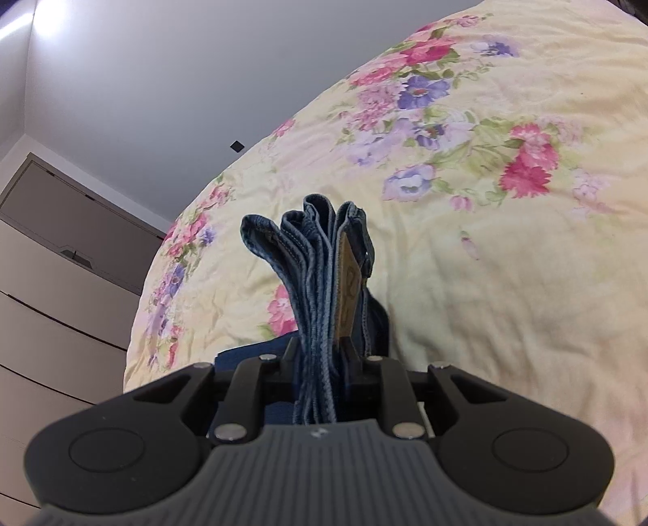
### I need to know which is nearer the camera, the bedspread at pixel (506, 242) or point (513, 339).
Point (513, 339) is in front.

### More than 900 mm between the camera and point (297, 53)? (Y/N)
Y.

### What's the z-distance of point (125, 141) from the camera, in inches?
It's about 83.5 in away.

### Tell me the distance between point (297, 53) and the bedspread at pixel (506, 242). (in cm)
Around 182.8 cm.

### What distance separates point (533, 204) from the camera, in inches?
Depth: 10.7 in.

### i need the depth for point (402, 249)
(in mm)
About 374 mm from the camera.

